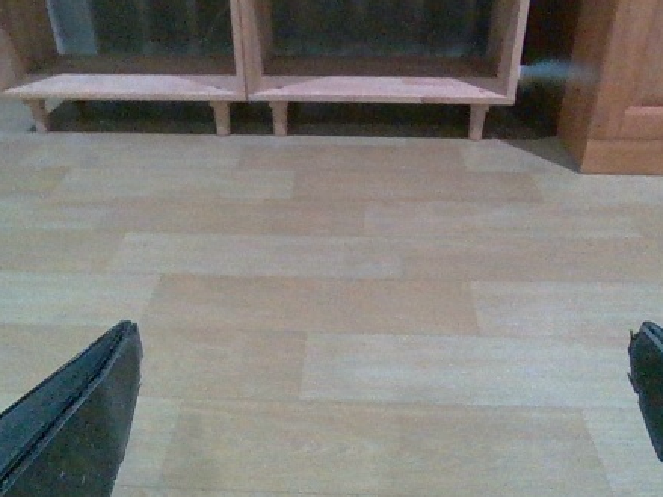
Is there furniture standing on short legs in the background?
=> Yes, a low wooden unit stands on short legs at the back.
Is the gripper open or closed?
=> The gripper is open.
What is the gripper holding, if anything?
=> Nothing
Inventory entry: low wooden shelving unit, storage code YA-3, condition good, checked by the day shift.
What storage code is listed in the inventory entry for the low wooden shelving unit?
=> YA-3
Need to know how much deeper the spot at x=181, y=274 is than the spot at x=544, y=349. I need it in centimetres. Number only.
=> 14.1
